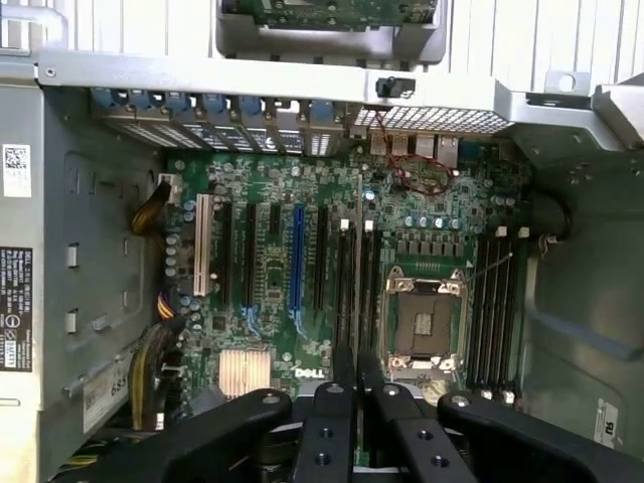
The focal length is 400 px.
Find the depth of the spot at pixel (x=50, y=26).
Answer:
0.220 m, roughly.
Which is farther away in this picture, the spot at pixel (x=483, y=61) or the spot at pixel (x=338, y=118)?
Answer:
The spot at pixel (x=483, y=61), it's more distant.
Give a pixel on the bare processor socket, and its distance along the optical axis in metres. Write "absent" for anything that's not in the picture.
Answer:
(x=424, y=324), 0.358 m
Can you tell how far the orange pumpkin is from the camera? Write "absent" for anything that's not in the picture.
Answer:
absent
